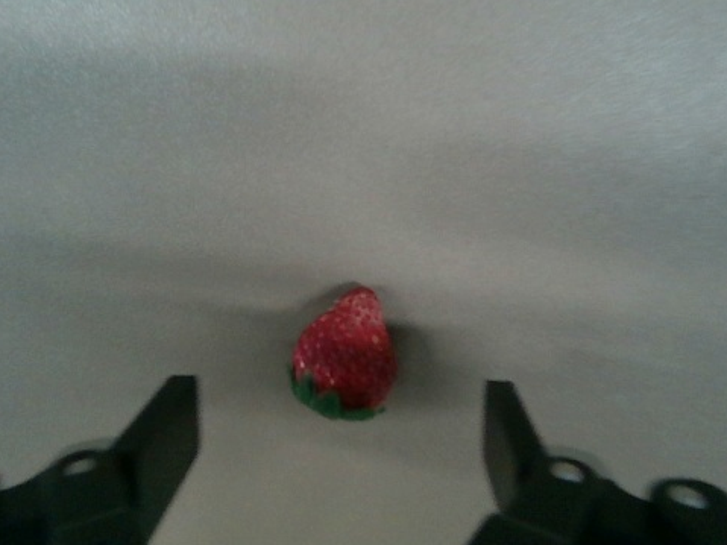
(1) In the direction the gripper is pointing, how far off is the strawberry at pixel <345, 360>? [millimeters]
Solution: About 5 millimeters.
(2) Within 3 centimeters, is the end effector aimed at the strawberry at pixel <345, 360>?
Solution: Yep.
